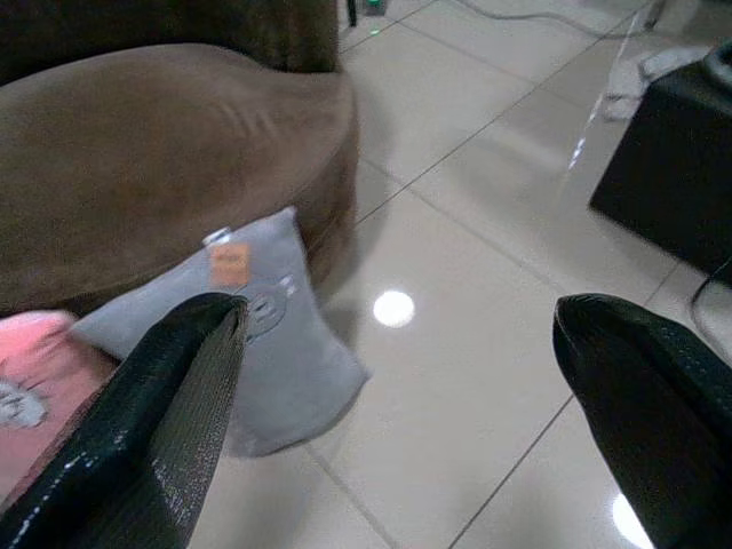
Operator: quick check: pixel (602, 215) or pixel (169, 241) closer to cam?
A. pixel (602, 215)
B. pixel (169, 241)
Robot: B
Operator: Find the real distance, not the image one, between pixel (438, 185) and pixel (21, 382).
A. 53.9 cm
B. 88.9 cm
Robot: B
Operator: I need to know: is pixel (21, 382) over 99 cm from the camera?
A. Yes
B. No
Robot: B
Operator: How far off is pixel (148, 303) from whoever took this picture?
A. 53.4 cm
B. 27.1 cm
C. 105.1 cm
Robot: A
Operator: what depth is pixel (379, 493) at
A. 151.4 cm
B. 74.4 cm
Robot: B
